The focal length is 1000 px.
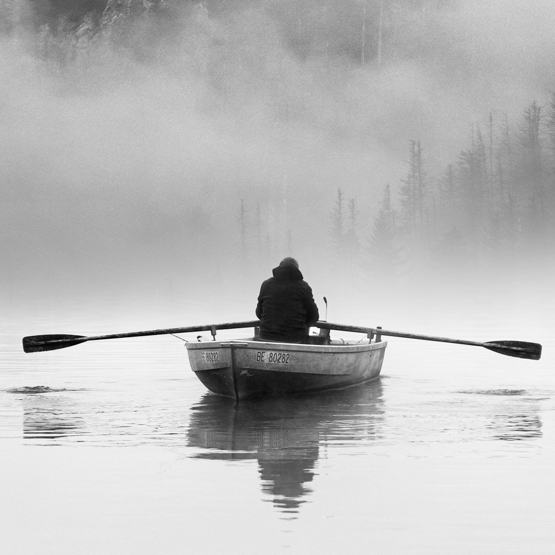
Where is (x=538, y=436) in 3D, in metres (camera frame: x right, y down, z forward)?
(3.04, 1.85, 11.69)

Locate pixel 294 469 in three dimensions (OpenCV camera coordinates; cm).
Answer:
(16, 183, 958)

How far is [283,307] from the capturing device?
15812 mm

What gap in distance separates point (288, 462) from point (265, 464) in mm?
260

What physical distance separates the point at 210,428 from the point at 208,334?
2528 cm

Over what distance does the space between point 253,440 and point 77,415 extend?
339 centimetres

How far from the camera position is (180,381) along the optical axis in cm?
1958

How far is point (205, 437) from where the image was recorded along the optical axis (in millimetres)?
11844

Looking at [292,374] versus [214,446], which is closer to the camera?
[214,446]

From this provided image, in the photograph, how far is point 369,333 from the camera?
60.8ft

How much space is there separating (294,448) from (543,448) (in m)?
2.68

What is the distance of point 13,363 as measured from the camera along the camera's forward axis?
80.7ft

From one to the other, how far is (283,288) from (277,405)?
1867 mm

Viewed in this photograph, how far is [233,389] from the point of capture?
15.3 m

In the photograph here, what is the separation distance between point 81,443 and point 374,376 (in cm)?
933

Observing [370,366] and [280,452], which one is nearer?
[280,452]

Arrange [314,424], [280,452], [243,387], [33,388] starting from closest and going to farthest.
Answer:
1. [280,452]
2. [314,424]
3. [243,387]
4. [33,388]

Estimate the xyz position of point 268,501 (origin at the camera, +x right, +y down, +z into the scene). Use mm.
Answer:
(-73, 1817, 8156)

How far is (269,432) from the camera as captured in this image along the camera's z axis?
40.0 ft

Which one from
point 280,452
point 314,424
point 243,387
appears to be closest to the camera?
point 280,452

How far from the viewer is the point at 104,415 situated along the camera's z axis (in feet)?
45.5

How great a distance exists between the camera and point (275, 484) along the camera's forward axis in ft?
29.0
